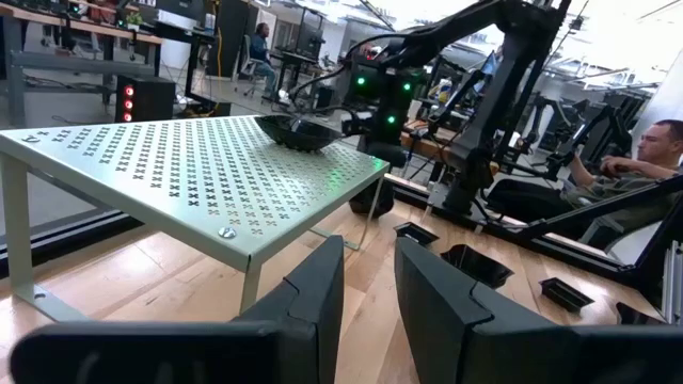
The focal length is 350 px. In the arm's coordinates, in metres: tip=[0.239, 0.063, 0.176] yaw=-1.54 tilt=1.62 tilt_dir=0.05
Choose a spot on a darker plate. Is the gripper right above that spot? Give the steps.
Darker plate: pixel (295, 132)
Going straight down, the gripper lands at: (332, 380)
Error right in the image: about -0.065 m
Error up in the image: about 0.289 m
Image right, in the arm's axes = (cos(yaw), sin(yaw)) = (cos(-1.54), sin(-1.54)) = (0.031, -1.000)
Image up, in the arm's axes = (-sin(yaw), cos(yaw)) = (1.000, 0.031)
Move = error right * image right + error up * image up = -0.065 * (0.031, -1.000) + 0.289 * (1.000, 0.031) = (0.287, 0.074) m
Goal = tip + move = (0.239, 0.063) + (0.287, 0.074) = (0.526, 0.137) m
Distance to move = sqrt(0.287^2 + 0.074^2) = 0.296 m
Lined up (within 0.02 m)? 0.296 >= 0.02, so no
